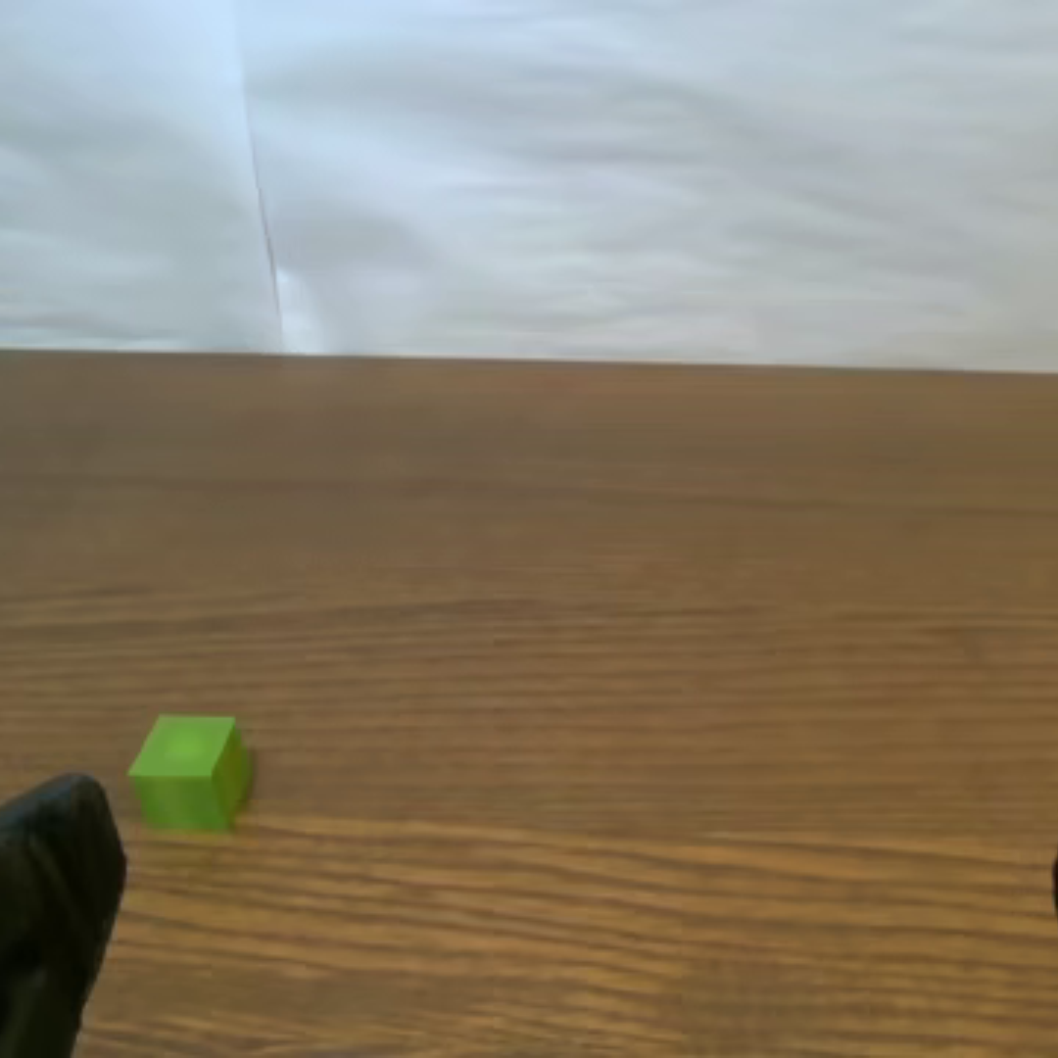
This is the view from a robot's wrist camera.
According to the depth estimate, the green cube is 29.9 cm from the camera.
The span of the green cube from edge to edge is 3.6 cm.
